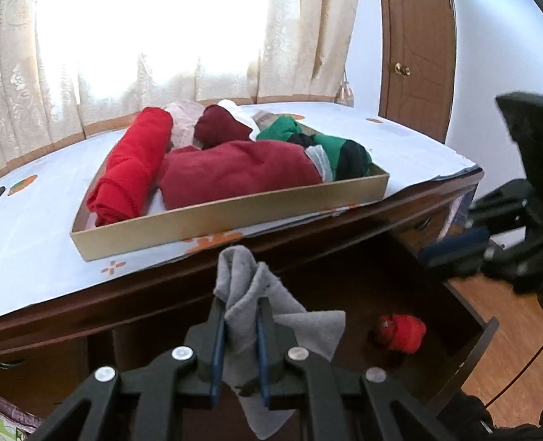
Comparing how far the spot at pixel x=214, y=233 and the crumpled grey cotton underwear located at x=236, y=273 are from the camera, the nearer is the crumpled grey cotton underwear located at x=236, y=273.
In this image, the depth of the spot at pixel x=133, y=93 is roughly 18.8 inches.
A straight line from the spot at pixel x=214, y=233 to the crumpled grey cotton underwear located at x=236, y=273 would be 2.9 inches long.
